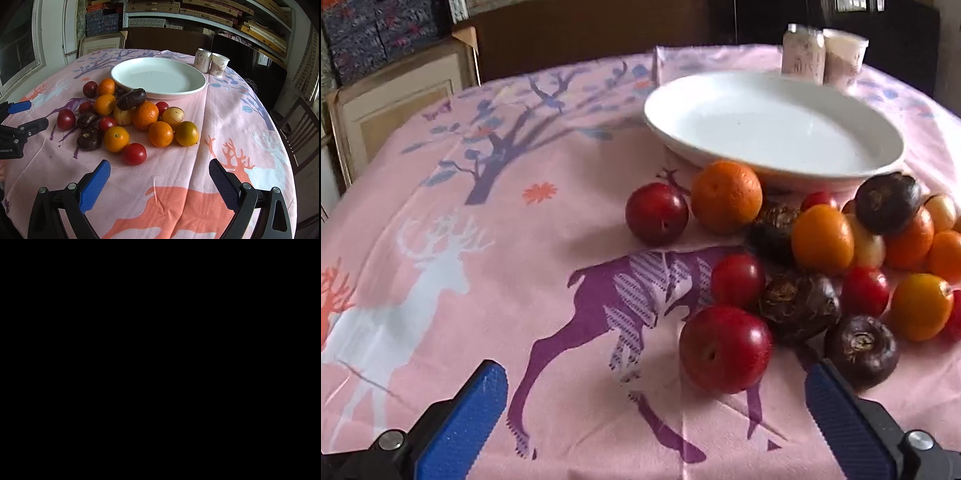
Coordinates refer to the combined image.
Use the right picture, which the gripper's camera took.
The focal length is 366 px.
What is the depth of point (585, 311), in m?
0.206
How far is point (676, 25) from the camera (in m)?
1.038
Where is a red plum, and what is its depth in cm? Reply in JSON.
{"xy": [725, 349], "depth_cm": 14.6}
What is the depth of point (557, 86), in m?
0.511
